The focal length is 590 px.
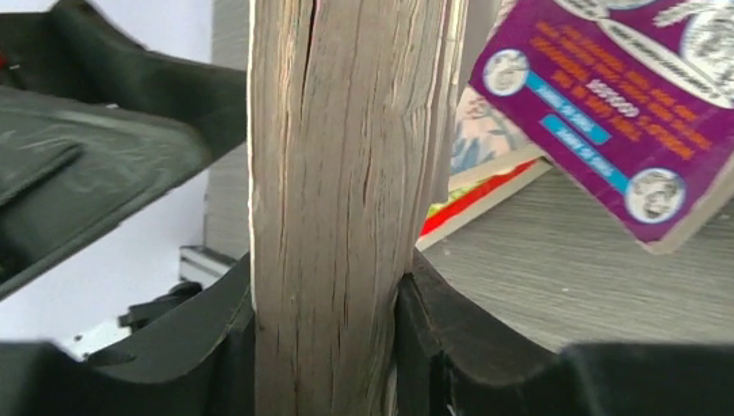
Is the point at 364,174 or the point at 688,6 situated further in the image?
the point at 688,6

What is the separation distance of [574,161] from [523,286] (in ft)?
0.376

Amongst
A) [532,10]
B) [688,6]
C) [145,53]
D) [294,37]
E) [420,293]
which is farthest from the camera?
[532,10]

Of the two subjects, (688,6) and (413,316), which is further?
(688,6)

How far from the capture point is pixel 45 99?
160 mm

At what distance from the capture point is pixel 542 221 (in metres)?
0.342

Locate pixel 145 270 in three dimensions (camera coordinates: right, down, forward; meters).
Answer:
(-0.315, 0.088, 0.826)

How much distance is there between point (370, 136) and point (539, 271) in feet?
0.909

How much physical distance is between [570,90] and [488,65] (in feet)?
0.149

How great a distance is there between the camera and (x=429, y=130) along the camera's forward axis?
0.096 metres

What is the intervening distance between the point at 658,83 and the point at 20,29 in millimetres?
264

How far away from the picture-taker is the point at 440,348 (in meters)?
0.079

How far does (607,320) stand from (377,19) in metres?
0.272

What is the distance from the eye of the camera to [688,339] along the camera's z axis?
27.8 centimetres

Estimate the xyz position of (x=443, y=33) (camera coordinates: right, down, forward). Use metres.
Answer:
(0.012, -0.027, 0.091)

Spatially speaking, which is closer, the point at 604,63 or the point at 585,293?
the point at 604,63

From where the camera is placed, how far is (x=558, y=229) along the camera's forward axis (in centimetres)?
33.3

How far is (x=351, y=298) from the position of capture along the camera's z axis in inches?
3.84

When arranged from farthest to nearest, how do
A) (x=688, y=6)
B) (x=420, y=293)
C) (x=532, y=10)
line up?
(x=532, y=10) > (x=688, y=6) > (x=420, y=293)

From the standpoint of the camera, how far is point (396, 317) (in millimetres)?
109

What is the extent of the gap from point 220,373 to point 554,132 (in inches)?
9.01

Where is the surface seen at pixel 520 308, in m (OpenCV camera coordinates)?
(0.092, 0.060, 0.356)

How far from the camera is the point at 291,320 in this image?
9.4cm
